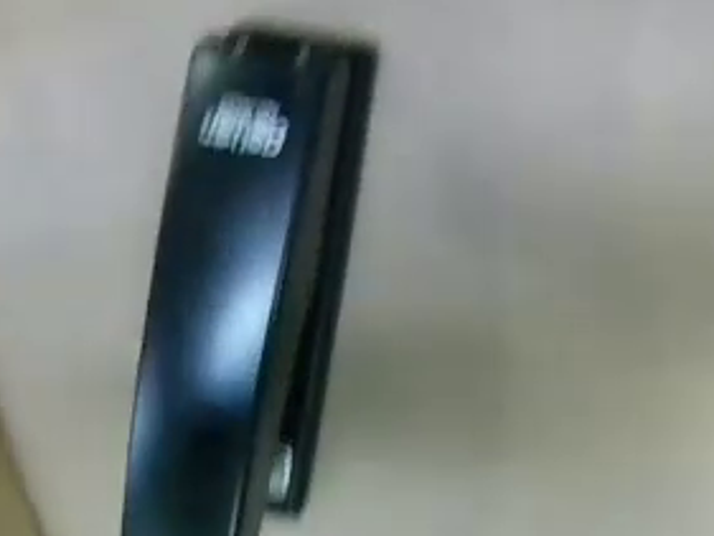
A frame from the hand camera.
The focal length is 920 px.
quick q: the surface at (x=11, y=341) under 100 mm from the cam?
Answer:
no
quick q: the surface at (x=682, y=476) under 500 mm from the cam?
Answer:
yes
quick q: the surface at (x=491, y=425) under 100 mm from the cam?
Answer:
no
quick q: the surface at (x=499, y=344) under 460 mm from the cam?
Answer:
yes
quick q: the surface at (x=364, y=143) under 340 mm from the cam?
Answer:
yes
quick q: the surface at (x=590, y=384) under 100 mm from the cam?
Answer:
no
